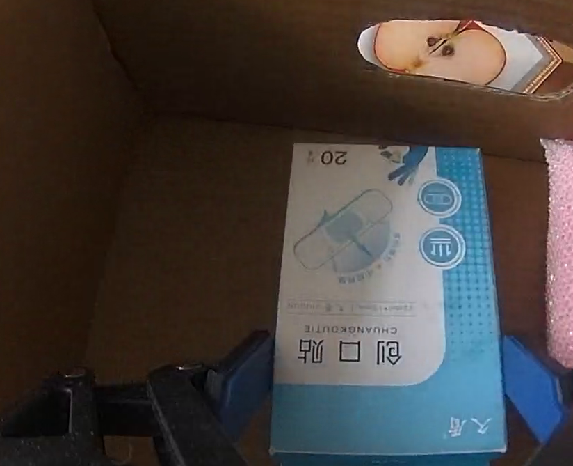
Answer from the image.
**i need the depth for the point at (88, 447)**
About 0.073 m

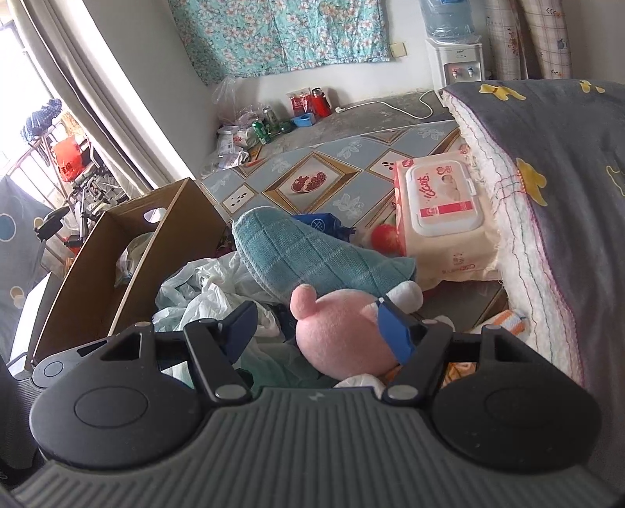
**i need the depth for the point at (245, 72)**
About 1.631 m

